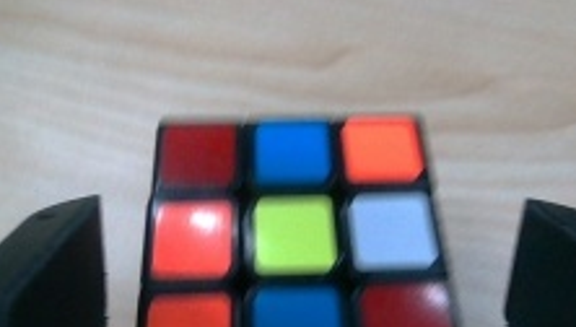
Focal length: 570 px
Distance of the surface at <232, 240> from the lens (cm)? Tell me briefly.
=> The surface at <232, 240> is at a depth of 10.4 cm.
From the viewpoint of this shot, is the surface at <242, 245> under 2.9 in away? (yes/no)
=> No.
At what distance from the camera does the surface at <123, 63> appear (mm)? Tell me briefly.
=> The z-distance from the camera to the surface at <123, 63> is 206 mm.
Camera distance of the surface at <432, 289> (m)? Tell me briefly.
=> Looking through the camera, the surface at <432, 289> is about 0.100 m away.
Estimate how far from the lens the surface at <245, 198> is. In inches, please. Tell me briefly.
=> The surface at <245, 198> sits 4.3 in from the camera.
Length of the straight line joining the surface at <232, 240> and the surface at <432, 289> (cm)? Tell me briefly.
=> The estimated distance from the surface at <432, 289> to the surface at <232, 240> is 3.7 cm.
